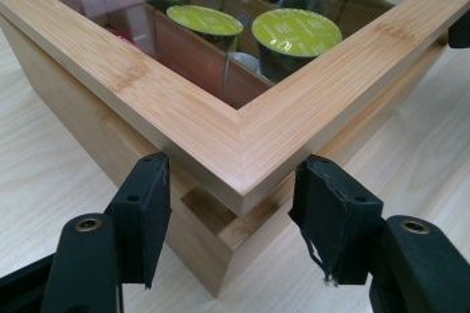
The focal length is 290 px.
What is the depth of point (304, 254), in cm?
17.7
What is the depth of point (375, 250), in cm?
6.8
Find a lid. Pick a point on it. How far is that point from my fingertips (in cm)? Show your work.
Where the fingertips would meet: pixel (234, 180), depth ≈ 11.4 cm
Lid: pixel (298, 34), depth ≈ 17.1 cm
Forward = object depth - fingertip depth = 17.1 - 11.4 = 5.7 cm
Right of the fingertips ≈ 4.3 cm
Down from the fingertips ≈ -8.2 cm
Distance = √(forward² + right² + down²) = √(5.7² + 4.3² + (-8.2)²) = 10.9 cm
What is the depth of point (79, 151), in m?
0.21
